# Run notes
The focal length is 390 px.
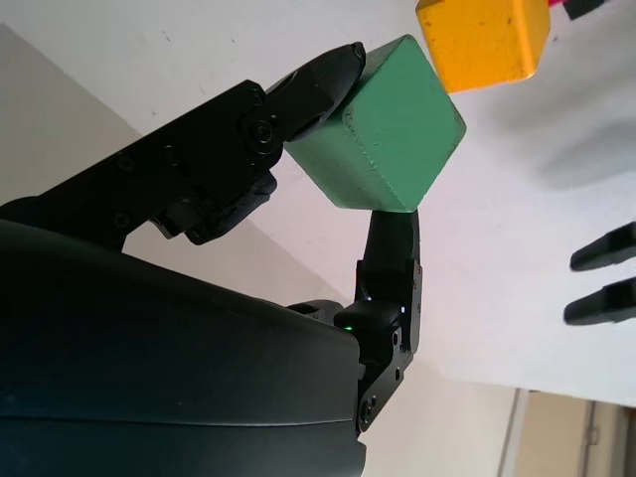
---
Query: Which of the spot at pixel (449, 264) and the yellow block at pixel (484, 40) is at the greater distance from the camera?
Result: the spot at pixel (449, 264)
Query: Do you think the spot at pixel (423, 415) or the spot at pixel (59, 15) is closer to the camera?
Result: the spot at pixel (59, 15)
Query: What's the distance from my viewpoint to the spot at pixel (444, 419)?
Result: about 740 millimeters
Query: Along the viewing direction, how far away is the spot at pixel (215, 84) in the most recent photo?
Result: about 450 millimeters
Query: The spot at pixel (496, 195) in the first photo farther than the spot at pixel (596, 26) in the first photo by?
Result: about 144 millimeters
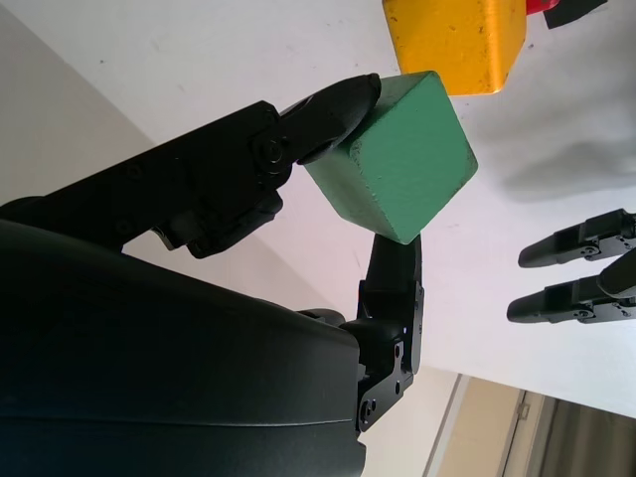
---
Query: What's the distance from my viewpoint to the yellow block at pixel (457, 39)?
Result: about 161 millimeters
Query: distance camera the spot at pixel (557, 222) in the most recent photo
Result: about 343 millimeters
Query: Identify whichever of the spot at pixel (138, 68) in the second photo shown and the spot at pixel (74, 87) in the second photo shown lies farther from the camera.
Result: the spot at pixel (74, 87) in the second photo shown
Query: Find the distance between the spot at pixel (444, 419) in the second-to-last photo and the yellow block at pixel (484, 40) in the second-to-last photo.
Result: about 725 millimeters
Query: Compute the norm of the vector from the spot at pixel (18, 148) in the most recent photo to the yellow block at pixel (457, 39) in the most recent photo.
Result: about 610 millimeters
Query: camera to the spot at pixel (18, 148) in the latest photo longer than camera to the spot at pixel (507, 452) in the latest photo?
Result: no
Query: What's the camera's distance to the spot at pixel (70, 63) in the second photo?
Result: about 556 millimeters
